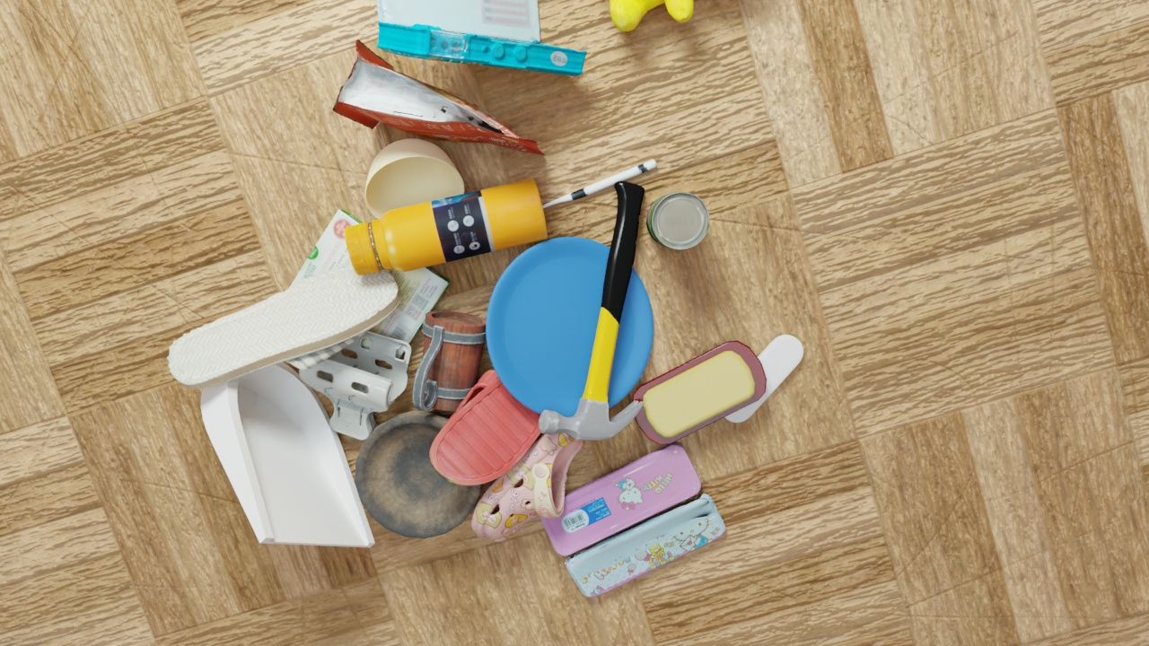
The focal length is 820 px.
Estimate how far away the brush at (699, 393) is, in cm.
103.9
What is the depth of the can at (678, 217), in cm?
98.2
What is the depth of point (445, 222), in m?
0.957
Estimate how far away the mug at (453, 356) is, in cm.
102.2
